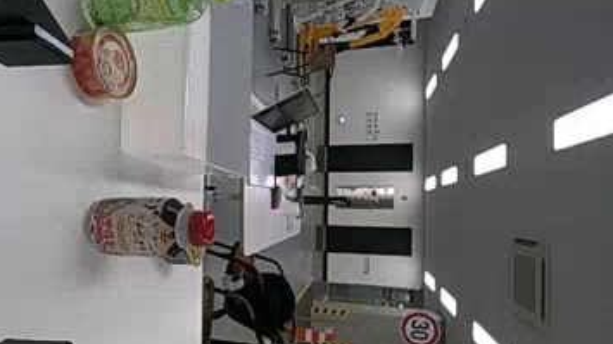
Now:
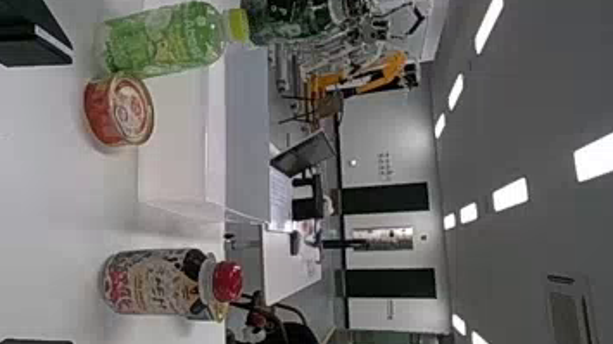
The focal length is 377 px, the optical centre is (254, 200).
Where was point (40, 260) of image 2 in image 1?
[31, 203]
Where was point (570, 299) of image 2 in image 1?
[531, 261]
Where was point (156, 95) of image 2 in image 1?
[138, 51]
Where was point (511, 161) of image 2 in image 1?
[496, 127]
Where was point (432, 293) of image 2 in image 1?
[408, 251]
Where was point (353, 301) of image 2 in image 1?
[331, 256]
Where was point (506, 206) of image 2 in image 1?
[485, 171]
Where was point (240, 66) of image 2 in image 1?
[226, 20]
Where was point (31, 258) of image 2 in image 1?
[23, 201]
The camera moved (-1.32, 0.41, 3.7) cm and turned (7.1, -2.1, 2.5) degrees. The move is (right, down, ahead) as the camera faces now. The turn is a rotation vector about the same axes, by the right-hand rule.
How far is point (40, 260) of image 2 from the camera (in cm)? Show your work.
Same point in image 1: (31, 203)
Lens distortion: small
Without the rotation = (31, 203) rotated by (-7.1, 2.1, -2.5) degrees = (48, 259)
Shift in x = 48 − 40 = 8 px, too small to triangulate
Depth ≈ 30.6 cm
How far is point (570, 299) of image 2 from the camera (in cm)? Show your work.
Same point in image 1: (531, 261)
Lens distortion: small
Without the rotation = (531, 261) rotated by (-7.1, 2.1, -2.5) degrees = (564, 299)
Shift in x = 564 − 570 = -6 px, too small to triangulate
Depth ≈ 337.3 cm
